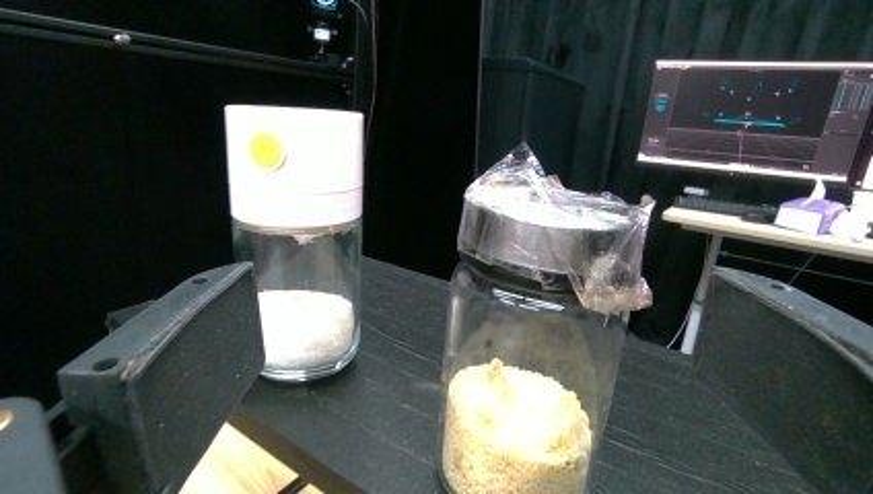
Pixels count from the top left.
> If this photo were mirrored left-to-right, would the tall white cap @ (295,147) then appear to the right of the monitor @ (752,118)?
Yes.
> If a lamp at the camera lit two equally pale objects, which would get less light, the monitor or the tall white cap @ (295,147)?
The monitor.
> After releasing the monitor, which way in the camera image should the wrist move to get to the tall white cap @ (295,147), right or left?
Left.
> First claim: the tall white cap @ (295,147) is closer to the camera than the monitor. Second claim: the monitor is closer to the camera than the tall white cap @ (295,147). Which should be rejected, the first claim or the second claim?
The second claim.
